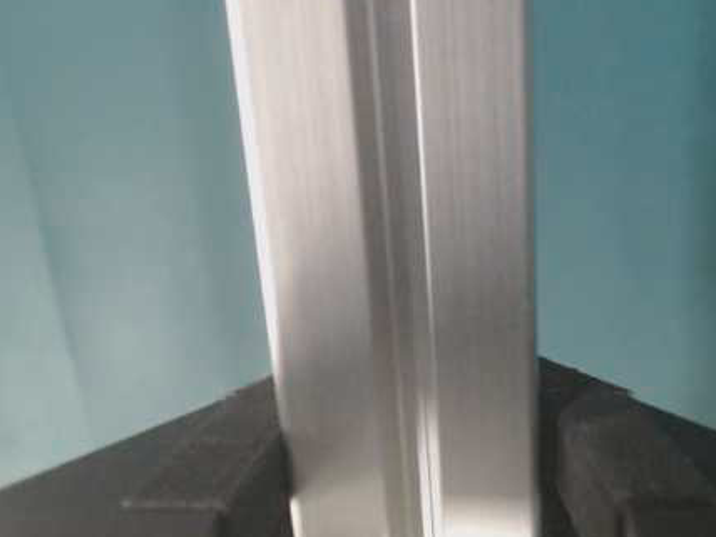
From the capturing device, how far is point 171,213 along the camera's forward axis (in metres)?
0.466

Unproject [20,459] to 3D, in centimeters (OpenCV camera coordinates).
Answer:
(-15.7, 8.9, 51.2)

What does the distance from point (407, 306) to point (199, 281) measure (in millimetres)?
364

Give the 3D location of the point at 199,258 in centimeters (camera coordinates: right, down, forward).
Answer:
(-6.8, -0.4, 47.2)

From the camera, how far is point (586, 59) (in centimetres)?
43.4

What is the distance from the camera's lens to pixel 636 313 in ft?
1.532

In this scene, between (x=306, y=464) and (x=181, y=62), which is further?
(x=181, y=62)

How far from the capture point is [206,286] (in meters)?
0.476

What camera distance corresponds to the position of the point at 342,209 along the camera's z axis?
111 mm

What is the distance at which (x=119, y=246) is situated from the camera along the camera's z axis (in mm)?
471

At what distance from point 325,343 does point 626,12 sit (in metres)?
0.346

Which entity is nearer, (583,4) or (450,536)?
(450,536)

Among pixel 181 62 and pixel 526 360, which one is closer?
pixel 526 360

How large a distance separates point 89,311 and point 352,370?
38.4 centimetres

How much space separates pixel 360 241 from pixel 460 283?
0.46 inches

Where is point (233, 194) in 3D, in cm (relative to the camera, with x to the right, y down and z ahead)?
(-5.2, -3.1, 46.2)

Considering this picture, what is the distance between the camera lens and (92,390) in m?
0.496

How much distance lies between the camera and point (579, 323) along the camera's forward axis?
0.471 meters

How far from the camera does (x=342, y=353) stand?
0.116m

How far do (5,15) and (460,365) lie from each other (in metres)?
0.371

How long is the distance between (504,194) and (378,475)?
3.4 centimetres
